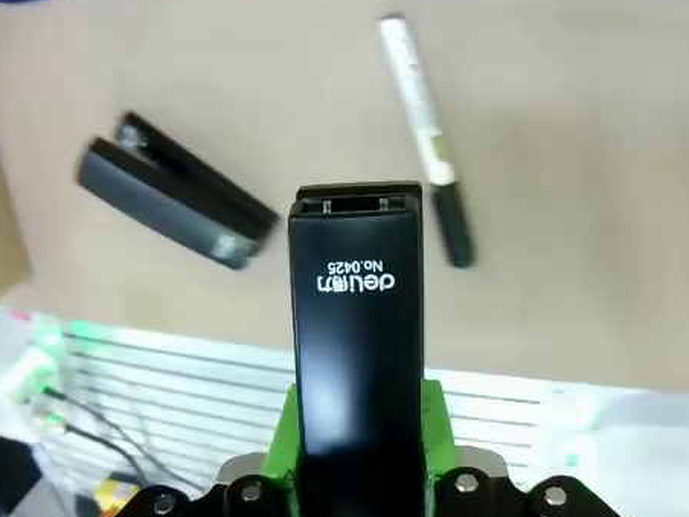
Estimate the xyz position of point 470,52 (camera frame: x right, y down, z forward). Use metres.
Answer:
(0.063, -0.103, 0.259)

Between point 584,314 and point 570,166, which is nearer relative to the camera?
point 570,166

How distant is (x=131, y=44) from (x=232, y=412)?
0.453 meters

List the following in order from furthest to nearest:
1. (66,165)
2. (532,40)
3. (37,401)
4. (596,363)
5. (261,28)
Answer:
(37,401) → (66,165) → (596,363) → (261,28) → (532,40)

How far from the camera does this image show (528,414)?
0.497 metres

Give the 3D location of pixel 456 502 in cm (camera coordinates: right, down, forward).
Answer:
(2.2, 4.7, 9.9)

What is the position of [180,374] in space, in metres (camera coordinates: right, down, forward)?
(-0.195, 0.137, 0.630)

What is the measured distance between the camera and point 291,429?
0.128 metres

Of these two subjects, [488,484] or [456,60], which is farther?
[456,60]

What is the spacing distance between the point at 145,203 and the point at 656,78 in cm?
28.0

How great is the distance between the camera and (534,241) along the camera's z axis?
0.293 metres

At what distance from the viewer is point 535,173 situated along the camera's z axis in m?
0.276

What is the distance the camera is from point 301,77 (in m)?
0.289

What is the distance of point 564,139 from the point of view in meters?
0.265

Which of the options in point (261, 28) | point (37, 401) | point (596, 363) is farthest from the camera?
point (37, 401)

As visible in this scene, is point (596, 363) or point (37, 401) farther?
point (37, 401)

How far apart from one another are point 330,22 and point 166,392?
20.64 inches

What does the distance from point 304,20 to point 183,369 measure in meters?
0.467

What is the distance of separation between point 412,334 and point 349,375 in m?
0.016

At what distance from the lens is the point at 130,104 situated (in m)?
0.324

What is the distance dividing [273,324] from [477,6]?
0.773 ft

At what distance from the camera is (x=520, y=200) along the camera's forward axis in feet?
0.935

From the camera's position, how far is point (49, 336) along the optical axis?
2.160ft
